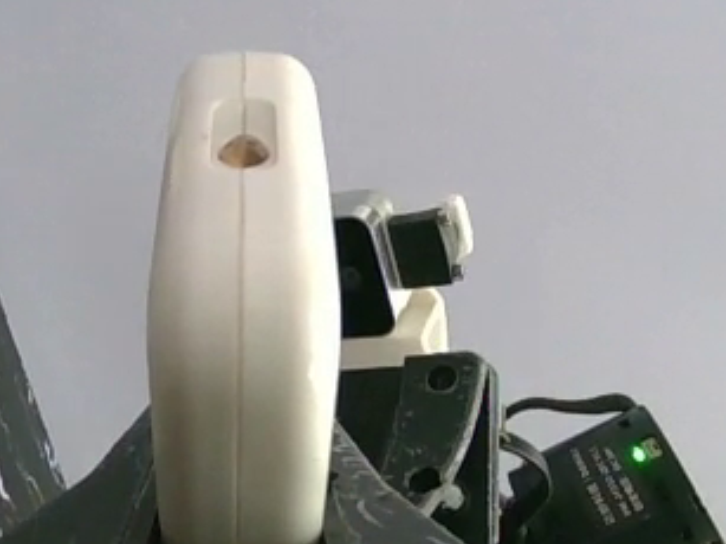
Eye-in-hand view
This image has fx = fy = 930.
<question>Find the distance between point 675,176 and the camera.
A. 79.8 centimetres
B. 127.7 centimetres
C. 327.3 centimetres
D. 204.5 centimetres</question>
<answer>A. 79.8 centimetres</answer>
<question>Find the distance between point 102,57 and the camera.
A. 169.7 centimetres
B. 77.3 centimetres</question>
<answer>B. 77.3 centimetres</answer>
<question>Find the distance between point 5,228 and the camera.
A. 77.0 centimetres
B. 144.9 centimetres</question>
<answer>A. 77.0 centimetres</answer>
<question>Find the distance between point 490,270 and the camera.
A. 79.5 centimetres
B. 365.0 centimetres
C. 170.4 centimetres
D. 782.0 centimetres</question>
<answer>A. 79.5 centimetres</answer>
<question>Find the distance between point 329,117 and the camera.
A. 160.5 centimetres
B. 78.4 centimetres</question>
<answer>B. 78.4 centimetres</answer>
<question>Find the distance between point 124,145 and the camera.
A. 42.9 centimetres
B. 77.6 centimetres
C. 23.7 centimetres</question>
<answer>B. 77.6 centimetres</answer>
